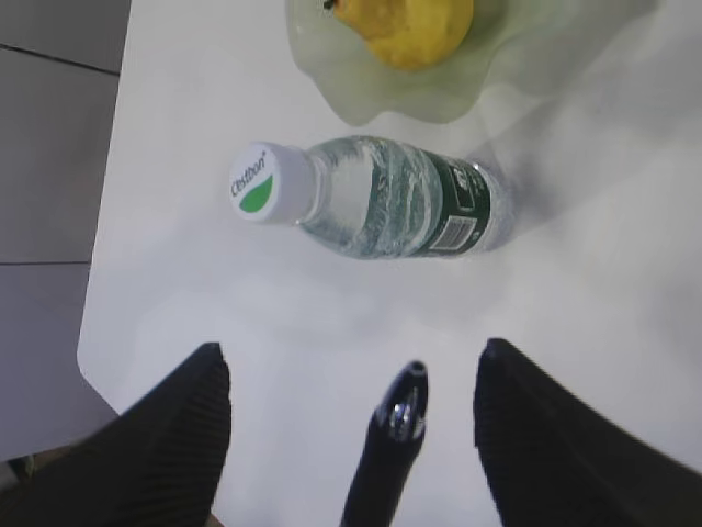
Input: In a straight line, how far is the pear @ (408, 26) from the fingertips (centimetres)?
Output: 24.1
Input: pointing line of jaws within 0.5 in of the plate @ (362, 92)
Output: nope
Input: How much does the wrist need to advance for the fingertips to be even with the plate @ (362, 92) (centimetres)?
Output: 25.0
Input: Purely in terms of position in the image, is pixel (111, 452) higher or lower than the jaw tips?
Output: lower
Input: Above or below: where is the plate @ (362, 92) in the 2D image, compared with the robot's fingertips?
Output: above
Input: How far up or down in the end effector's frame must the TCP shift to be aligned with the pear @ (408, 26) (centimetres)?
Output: up: 5.7
